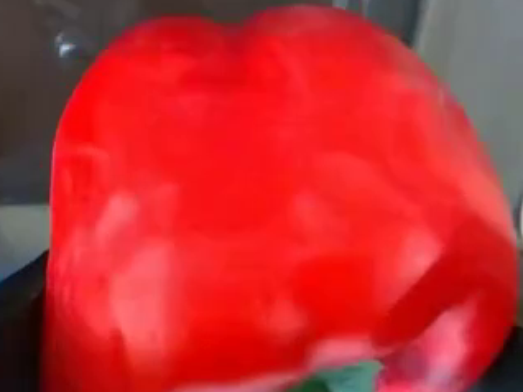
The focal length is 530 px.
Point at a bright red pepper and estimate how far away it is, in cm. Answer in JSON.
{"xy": [270, 241], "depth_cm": 6.2}
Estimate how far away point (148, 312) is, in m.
0.061
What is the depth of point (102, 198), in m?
0.070
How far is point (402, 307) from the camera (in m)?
0.063
